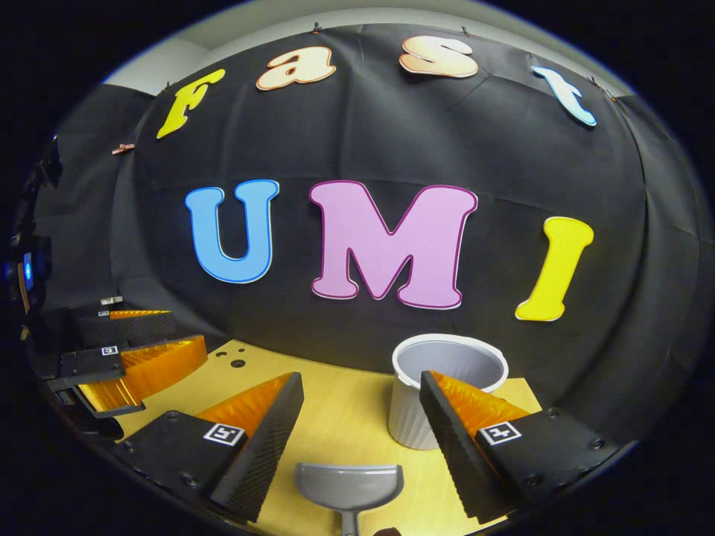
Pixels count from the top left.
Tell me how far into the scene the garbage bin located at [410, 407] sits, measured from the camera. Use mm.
about 337 mm
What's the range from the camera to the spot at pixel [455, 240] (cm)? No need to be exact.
about 47 cm
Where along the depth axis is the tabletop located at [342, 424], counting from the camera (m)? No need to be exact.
about 0.46 m
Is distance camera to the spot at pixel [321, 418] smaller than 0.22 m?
no
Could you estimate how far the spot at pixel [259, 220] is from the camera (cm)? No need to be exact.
about 55 cm
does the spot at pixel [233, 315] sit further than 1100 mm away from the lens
no
